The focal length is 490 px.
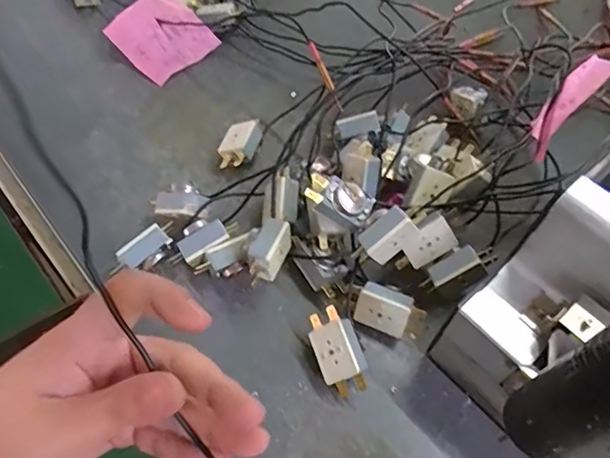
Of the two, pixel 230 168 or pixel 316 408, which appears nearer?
pixel 316 408

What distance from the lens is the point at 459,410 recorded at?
343 mm

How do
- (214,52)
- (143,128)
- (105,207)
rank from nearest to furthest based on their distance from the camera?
(105,207), (143,128), (214,52)

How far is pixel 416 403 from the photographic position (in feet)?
1.138

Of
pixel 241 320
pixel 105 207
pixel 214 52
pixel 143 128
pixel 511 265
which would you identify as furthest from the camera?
pixel 214 52

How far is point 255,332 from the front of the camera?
1.204 ft

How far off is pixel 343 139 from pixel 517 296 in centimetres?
21.6

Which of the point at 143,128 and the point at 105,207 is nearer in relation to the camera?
the point at 105,207

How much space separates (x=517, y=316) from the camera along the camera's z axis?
0.300 metres

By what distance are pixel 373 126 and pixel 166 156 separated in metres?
0.195

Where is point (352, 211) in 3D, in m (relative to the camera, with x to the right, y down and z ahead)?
(0.035, -0.013, 0.365)

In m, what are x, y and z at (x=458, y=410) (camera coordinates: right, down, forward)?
(0.107, 0.127, 0.344)

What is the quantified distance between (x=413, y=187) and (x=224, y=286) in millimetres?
169

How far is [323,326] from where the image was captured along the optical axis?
0.346 metres

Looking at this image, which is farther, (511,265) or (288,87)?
(288,87)

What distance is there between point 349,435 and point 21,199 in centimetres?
36.3

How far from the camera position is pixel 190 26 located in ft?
1.697

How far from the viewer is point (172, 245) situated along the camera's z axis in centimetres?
37.9

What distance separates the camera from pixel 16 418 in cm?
20.7

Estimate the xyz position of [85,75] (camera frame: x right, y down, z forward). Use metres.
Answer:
(-0.221, -0.154, 0.495)

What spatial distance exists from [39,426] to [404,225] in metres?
0.244

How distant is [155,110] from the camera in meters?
0.502

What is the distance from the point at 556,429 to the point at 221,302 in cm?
24.6
